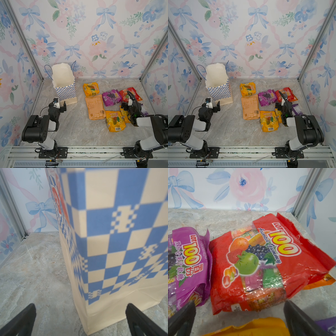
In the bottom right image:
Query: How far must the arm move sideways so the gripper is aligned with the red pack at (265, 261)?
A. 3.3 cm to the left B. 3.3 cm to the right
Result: B
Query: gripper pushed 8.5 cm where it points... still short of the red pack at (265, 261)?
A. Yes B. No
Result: B
